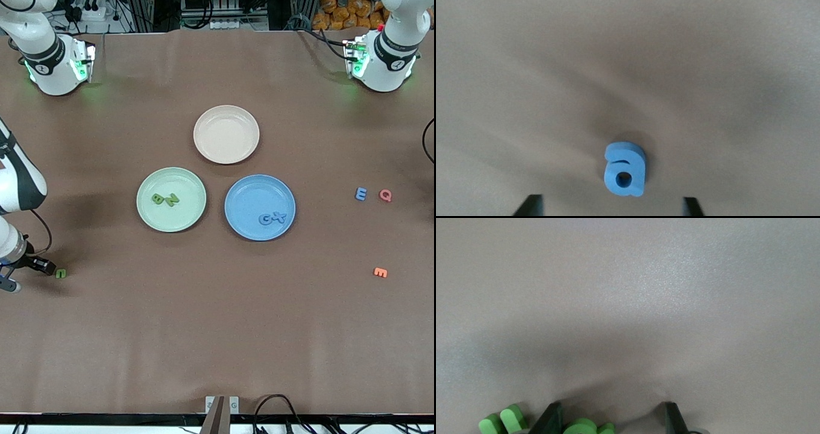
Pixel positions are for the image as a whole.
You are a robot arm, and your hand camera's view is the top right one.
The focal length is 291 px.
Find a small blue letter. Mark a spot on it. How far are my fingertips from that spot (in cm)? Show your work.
Where the fingertips would meet: pixel (612, 215), depth ≈ 16.4 cm
Small blue letter: pixel (626, 170), depth ≈ 16.8 cm
Ahead = object depth - fingertip depth = 16.8 - 16.4 = 0.4 cm
Right of the fingertips ≈ 0.8 cm
Down from the fingertips ≈ -2.5 cm
Straight-line distance = √(ahead² + right² + down²) = √(0.4² + 0.8² + (-2.5)²) = 2.7 cm
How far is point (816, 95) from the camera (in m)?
0.15
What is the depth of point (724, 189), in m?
0.18
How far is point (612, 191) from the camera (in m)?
0.17
